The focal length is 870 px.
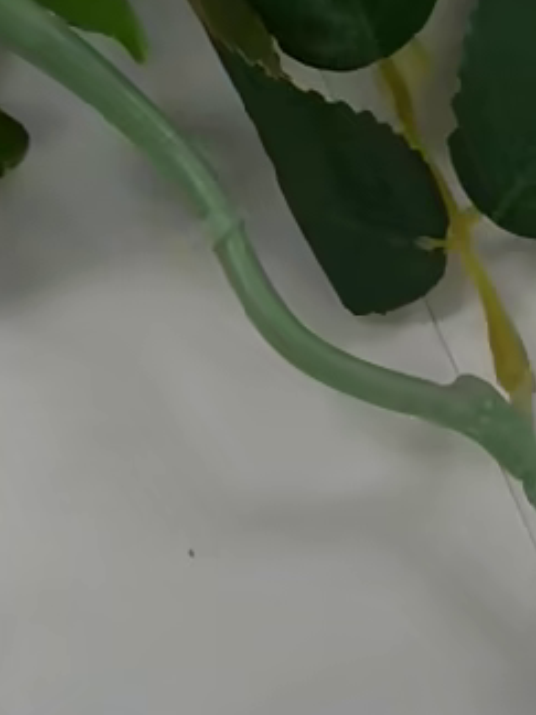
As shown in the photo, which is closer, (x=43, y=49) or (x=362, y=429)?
(x=43, y=49)

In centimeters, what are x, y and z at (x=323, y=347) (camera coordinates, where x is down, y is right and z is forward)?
(-0.1, 0.6, 9.7)

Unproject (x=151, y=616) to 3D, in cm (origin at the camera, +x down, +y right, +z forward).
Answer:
(3.6, -1.6, 12.1)

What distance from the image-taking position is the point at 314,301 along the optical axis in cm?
12.4

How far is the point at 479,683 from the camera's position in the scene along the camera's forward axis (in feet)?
0.38

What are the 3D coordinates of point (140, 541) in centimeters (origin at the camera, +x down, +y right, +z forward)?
(2.6, -1.8, 12.2)

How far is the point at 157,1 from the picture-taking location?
130mm

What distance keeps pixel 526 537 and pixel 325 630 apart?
0.102 feet

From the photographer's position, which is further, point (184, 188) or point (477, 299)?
point (477, 299)

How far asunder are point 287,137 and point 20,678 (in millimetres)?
81

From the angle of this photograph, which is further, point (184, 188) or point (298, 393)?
point (298, 393)

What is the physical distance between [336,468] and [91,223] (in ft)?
0.16

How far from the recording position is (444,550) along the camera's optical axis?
0.12 m

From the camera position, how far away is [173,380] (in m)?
0.12

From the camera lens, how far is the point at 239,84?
106 millimetres

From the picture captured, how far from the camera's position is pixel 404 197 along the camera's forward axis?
10.8cm

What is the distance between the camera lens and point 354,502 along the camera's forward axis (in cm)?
12.1

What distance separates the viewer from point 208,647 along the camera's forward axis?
0.12 metres

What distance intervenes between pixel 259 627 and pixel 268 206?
6.0cm

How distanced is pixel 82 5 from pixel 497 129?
4.9 centimetres
